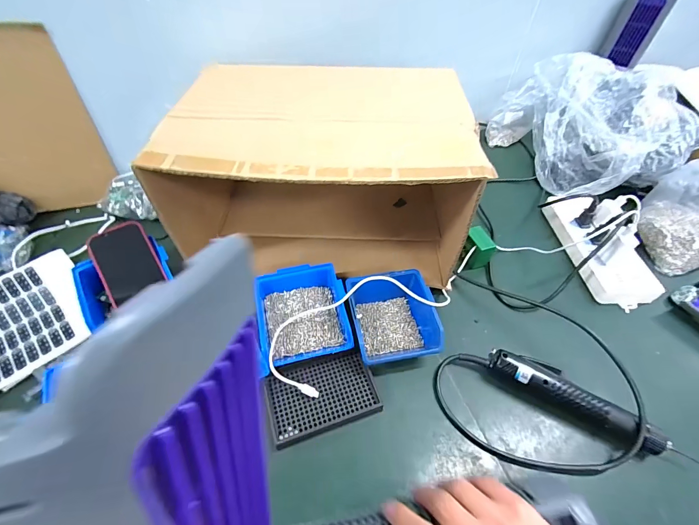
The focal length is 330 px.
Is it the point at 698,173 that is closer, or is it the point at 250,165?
the point at 250,165

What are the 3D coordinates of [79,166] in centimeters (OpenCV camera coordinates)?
(-54.7, -19.4, 67.8)

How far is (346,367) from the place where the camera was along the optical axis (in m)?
0.452

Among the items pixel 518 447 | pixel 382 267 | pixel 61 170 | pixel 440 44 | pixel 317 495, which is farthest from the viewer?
pixel 440 44

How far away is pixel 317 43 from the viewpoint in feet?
2.914

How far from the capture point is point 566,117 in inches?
28.80

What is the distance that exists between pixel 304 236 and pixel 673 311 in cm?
62.9

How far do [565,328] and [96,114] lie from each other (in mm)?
1049

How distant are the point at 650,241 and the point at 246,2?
103.5 centimetres

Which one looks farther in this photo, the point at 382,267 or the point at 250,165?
the point at 382,267

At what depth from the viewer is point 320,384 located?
43.4cm

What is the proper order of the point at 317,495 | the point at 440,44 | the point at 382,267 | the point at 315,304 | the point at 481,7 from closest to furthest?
the point at 317,495 → the point at 315,304 → the point at 382,267 → the point at 481,7 → the point at 440,44

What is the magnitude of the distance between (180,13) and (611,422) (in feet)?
3.858

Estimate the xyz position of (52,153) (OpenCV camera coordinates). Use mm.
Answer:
(-574, -211, 647)

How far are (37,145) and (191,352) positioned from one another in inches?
32.02

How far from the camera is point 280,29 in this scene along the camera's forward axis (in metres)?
0.865

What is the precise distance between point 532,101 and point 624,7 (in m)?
0.284

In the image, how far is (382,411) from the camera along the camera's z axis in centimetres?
42.0

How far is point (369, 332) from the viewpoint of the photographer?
489 millimetres

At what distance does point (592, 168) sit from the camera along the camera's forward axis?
2.194 ft

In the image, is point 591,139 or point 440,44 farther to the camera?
point 440,44

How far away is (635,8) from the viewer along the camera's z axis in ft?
2.431

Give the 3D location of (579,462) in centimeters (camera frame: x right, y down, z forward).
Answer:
(27.1, 23.6, 39.5)
